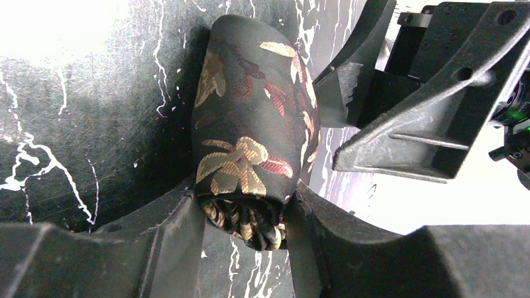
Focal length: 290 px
Measured at the fingertips, my distance to the floral cloth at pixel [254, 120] is 5 cm.
